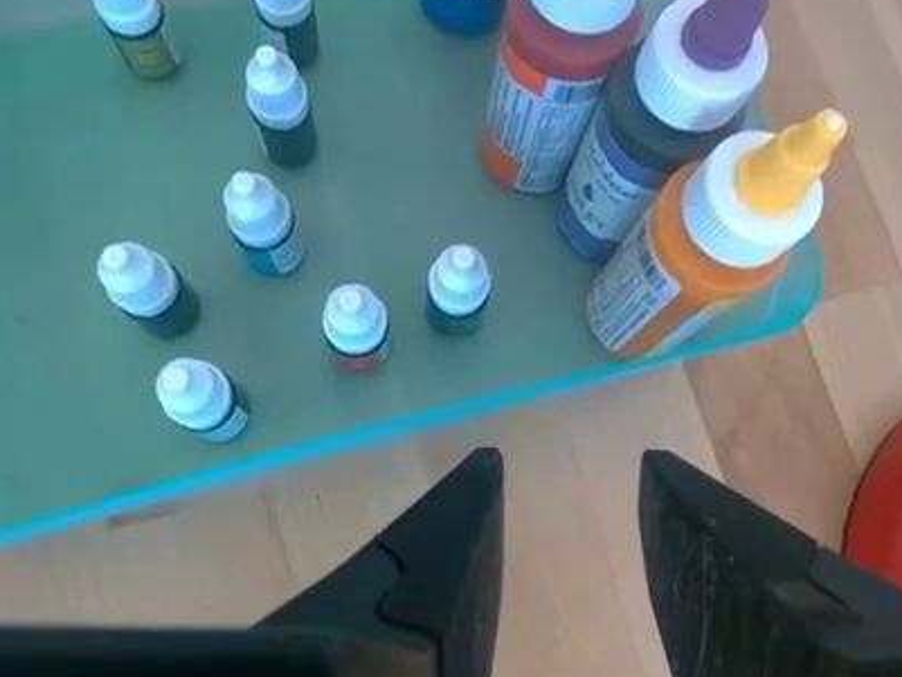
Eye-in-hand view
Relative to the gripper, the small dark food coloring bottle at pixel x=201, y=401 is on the left.
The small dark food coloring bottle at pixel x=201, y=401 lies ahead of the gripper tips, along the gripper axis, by 76 millimeters.
